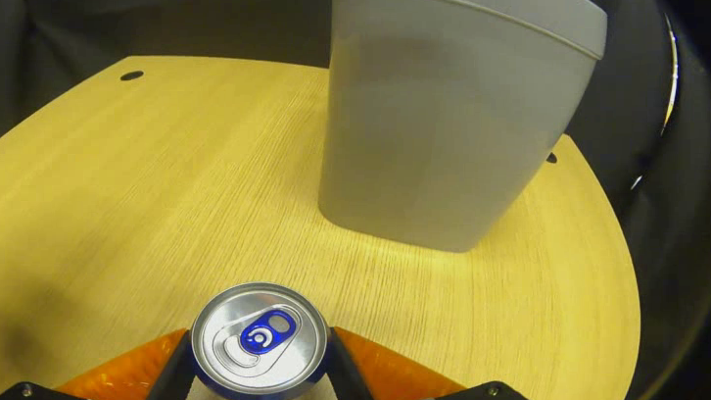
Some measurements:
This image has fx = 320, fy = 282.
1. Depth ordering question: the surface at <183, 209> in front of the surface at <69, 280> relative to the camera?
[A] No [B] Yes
A
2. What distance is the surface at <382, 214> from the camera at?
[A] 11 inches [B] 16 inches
A
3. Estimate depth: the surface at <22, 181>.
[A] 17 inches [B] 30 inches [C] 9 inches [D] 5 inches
C
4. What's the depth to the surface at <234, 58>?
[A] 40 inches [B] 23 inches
B
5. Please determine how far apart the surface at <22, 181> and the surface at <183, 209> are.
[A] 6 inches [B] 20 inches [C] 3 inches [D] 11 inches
D
